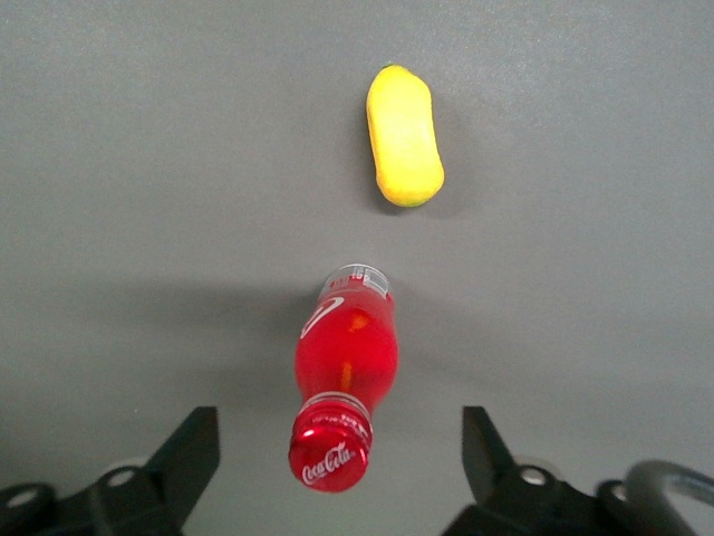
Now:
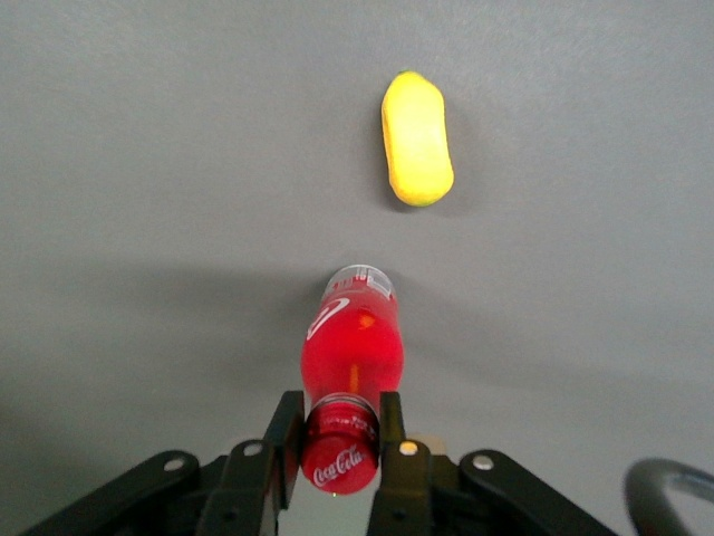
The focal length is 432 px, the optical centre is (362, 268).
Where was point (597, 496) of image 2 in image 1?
hidden
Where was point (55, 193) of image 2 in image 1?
[29, 204]
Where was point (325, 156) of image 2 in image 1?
[309, 158]
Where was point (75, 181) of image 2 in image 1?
[49, 190]
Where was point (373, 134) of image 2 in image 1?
[359, 133]
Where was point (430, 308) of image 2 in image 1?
[424, 315]
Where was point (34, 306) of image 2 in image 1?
[9, 322]
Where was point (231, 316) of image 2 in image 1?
[216, 328]
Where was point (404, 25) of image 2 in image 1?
[388, 18]
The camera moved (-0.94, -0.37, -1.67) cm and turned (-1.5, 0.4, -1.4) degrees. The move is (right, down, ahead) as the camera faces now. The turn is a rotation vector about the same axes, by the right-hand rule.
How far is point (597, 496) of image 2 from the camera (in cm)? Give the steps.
Same point in image 1: hidden, so can't triangulate
Estimated depth ≈ 38.3 cm
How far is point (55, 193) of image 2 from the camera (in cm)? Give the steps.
Same point in image 1: (29, 204)
Lens distortion: small
Without the rotation = (29, 204) rotated by (1.5, -0.4, 1.4) degrees = (24, 184)
Shift in x = 24 − 55 = -31 px
Pixels from centre = 24 − 362 = -338 px
Depth = (focal length × move right − pixels from centre × move ahead) / shift = (432 × (-0.94) − (-338) × (-1.67)) / (-31) = (-406.08 − 564.46) / (-31) = -970.54 / (-31) = 31.3 cm
